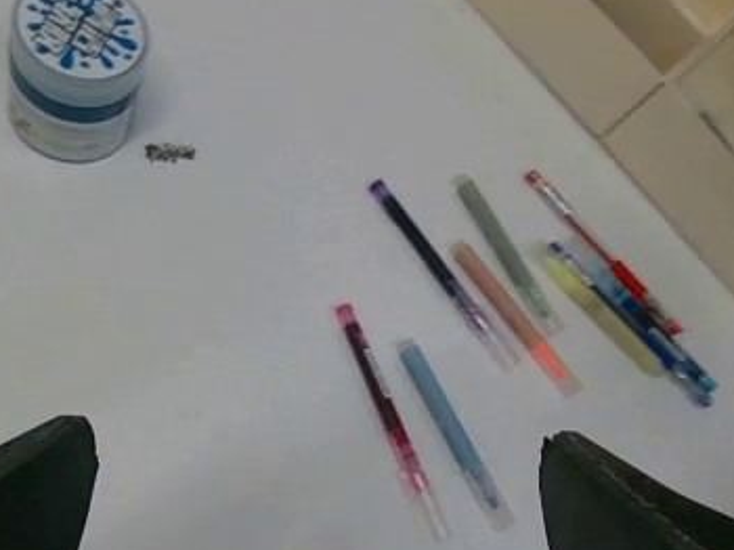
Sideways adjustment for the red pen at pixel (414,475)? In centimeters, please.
Right by 4.1 cm.
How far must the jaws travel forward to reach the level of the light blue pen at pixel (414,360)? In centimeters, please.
21.3 cm.
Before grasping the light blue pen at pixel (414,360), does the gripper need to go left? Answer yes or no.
No.
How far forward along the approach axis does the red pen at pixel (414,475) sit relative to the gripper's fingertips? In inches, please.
5.9 in.
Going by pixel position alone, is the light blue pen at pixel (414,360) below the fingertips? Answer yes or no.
No.
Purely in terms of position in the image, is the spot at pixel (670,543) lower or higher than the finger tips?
Lower.
